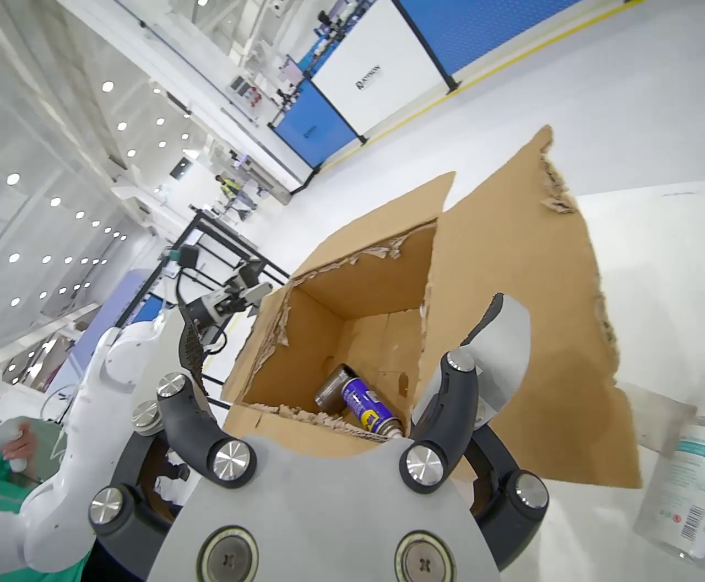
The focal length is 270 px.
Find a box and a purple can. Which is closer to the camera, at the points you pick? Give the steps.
Box: at (395, 287), depth: about 42.0 cm
Purple can: at (363, 400), depth: about 36.8 cm
Compare the depths: 36.8 < 42.0
Closer to the camera: purple can
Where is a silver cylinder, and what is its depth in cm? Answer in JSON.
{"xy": [329, 397], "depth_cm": 42.1}
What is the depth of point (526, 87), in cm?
163.0
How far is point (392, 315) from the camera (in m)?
0.482
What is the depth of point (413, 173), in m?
2.197
